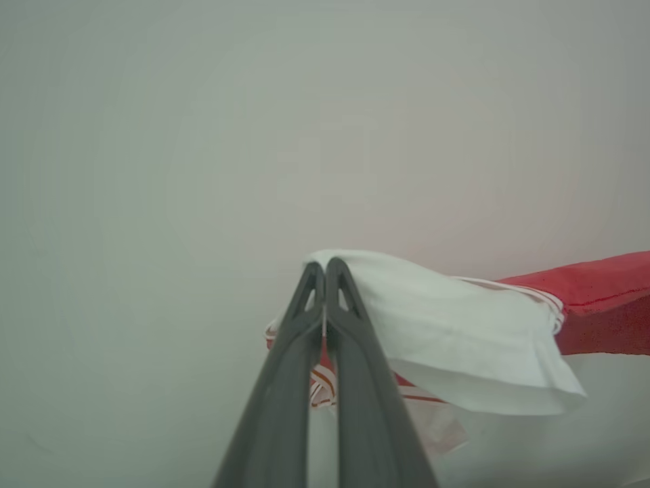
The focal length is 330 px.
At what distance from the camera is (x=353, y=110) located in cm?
33.2

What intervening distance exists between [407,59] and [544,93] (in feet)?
0.499

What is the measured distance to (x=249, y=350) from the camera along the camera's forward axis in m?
0.365

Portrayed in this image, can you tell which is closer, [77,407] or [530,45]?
[530,45]

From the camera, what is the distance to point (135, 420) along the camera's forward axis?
38.4cm

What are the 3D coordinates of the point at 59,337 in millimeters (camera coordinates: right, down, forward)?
(-276, 97, 333)

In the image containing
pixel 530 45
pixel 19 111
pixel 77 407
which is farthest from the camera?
pixel 77 407

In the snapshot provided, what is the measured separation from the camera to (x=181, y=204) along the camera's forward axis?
32.3 centimetres

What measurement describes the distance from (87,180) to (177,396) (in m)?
0.253

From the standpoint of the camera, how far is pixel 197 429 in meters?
0.399

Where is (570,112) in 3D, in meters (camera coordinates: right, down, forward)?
(0.261, -0.140, 0.346)

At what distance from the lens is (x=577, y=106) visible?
34.5 centimetres

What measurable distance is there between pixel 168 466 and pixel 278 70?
490 mm

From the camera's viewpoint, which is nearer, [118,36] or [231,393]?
[118,36]

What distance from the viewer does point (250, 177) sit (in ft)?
1.086

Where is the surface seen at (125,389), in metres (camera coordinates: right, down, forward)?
(-0.224, 0.163, 0.366)

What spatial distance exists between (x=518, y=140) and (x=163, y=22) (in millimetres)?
373

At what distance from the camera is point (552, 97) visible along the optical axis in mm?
345

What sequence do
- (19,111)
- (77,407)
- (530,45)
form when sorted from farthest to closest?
(77,407) → (530,45) → (19,111)

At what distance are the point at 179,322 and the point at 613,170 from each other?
1.642ft

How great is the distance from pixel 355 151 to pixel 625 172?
1.025 feet

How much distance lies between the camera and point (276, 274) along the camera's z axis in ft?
1.108
